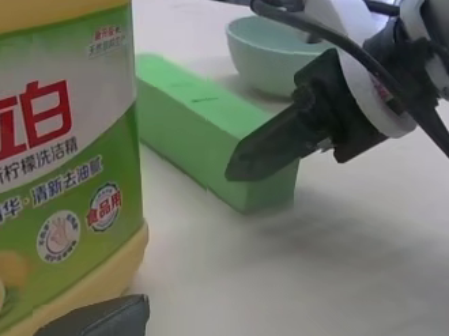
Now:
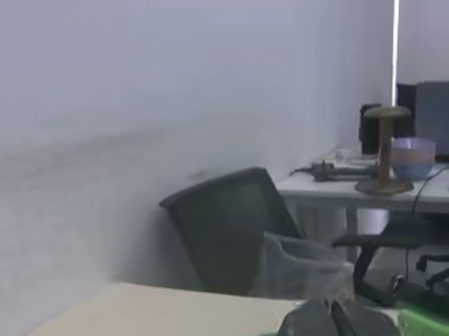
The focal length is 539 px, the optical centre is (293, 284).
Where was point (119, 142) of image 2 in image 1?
out of view
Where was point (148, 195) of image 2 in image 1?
out of view
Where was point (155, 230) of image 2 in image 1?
out of view
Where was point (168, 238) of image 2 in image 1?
out of view
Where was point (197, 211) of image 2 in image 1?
out of view
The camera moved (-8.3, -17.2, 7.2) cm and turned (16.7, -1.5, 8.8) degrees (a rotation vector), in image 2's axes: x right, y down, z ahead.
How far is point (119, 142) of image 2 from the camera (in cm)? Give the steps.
Match in image 1: out of view, so can't triangulate
Depth by eye ≈ 88.8 cm
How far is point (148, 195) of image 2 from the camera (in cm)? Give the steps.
Match in image 1: out of view, so can't triangulate
Depth by eye ≈ 96.3 cm
